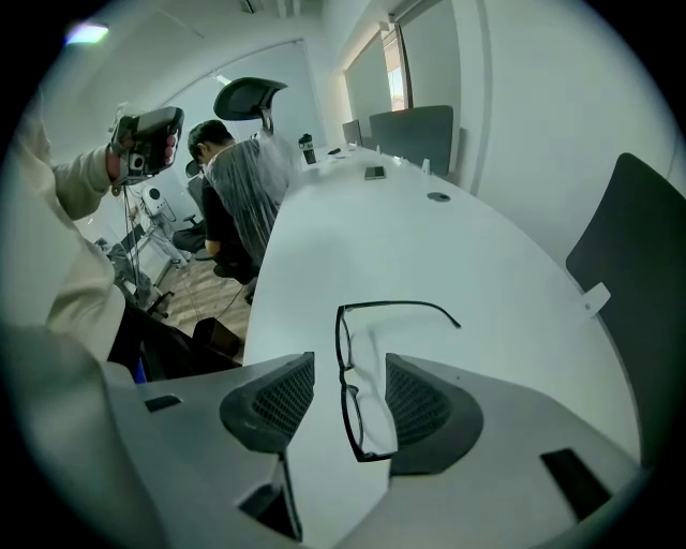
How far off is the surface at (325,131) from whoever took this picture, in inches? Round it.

66 inches

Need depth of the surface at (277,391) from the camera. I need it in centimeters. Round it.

7 centimeters

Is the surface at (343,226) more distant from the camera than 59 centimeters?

No

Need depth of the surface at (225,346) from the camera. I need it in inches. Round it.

34 inches

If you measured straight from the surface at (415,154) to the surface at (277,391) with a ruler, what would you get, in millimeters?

818 millimeters

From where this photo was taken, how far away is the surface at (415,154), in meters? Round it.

0.56 meters

